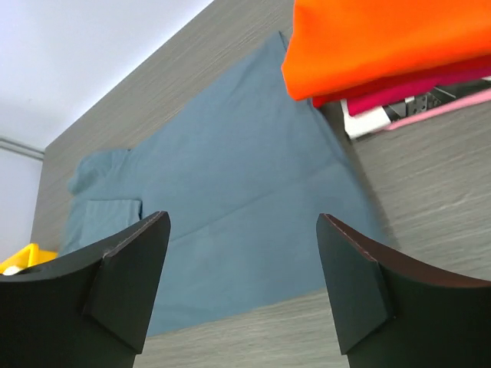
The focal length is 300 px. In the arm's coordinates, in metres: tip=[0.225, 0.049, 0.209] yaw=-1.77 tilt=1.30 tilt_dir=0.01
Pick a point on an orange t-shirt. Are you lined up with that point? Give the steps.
Orange t-shirt: pixel (383, 38)
Spot straight below the gripper: (359, 257)
Gap right in the image ≈ 0.068 m
Gap up in the image ≈ 0.161 m
Image right, in the arm's axes = (cos(yaw), sin(yaw)) = (cos(-1.77), sin(-1.77)) = (-0.198, -0.980)
Image up, in the arm's axes = (-sin(yaw), cos(yaw)) = (0.980, -0.198)
Move = gap right · image right + gap up · image up = 0.068 · (-0.198, -0.980) + 0.161 · (0.980, -0.198) = (0.144, -0.099) m
Target = tip + move = (0.225, 0.049) + (0.144, -0.099) = (0.369, -0.050) m
Distance to move = √(0.144² + (-0.099)²) = 0.175 m
Lined up (within 0.02 m)? 0.175 ≥ 0.02, so no
